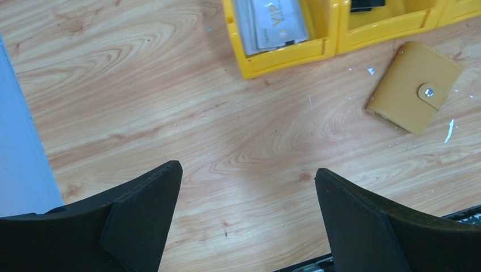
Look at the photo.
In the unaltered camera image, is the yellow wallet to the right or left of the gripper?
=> right
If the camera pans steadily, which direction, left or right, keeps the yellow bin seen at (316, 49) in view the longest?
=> right
